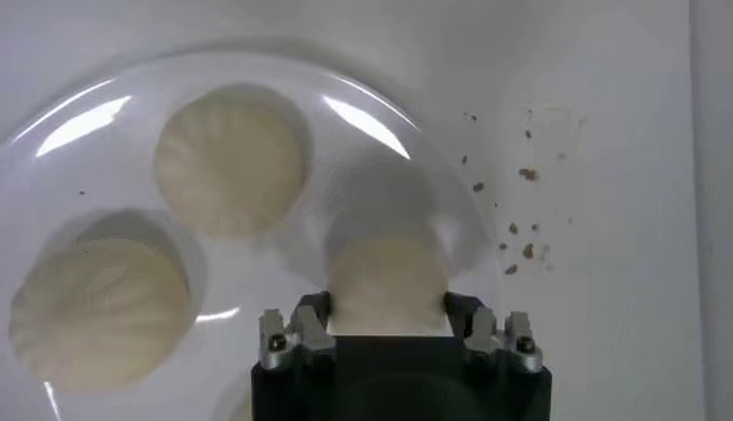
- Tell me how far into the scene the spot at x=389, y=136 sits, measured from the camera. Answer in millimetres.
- about 231 millimeters
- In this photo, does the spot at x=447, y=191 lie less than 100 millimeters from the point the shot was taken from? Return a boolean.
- false
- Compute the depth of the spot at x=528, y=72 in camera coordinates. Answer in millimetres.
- about 275 millimeters
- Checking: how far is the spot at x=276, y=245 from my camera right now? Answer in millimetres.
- about 235 millimeters
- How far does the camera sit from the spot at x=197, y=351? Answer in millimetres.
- about 225 millimeters
